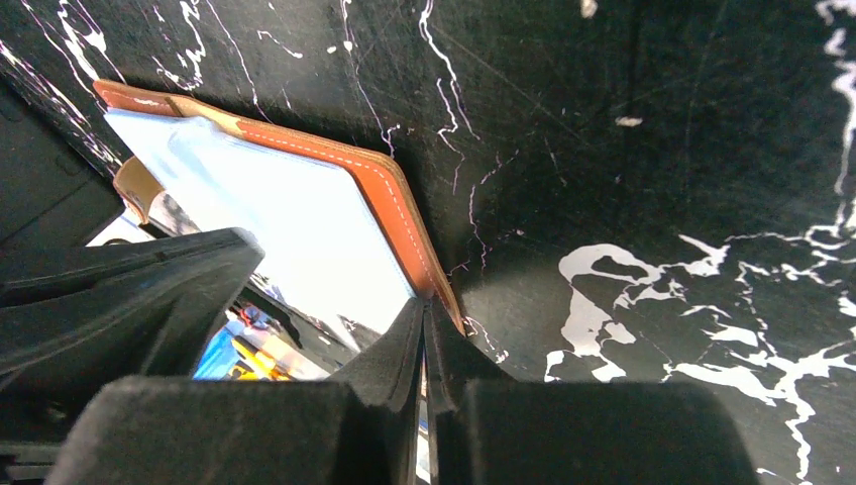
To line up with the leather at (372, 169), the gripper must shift left.
